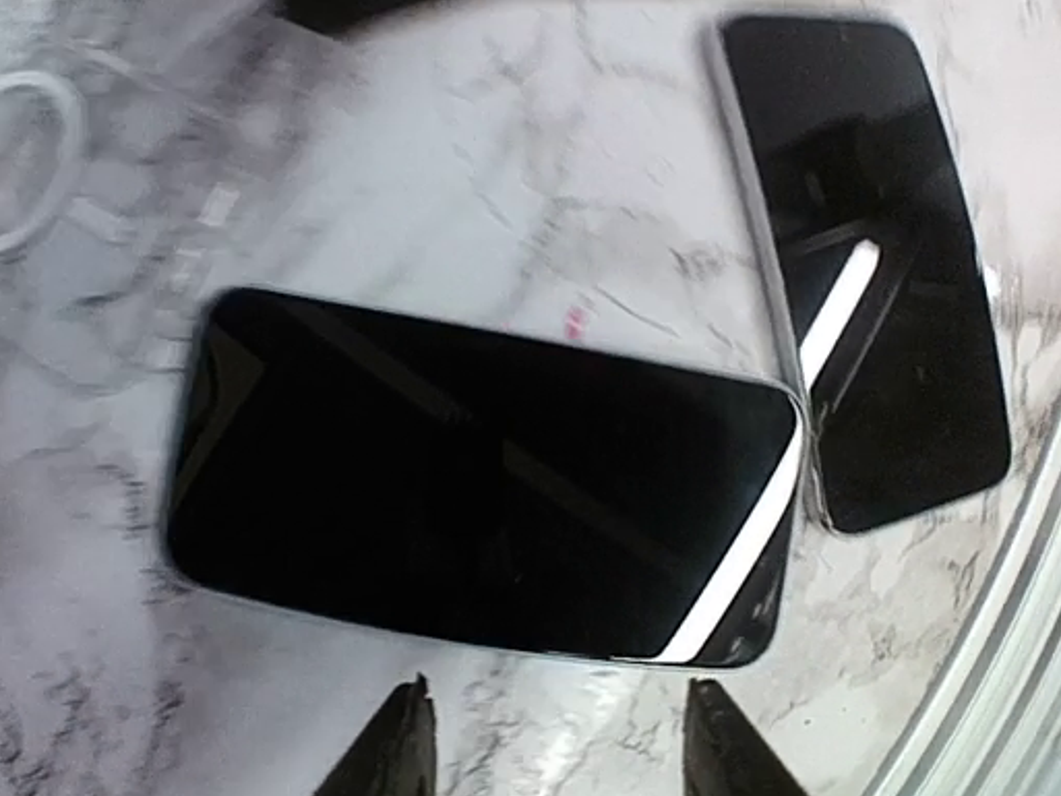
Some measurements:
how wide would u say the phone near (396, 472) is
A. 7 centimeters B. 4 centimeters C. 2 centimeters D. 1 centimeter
A.

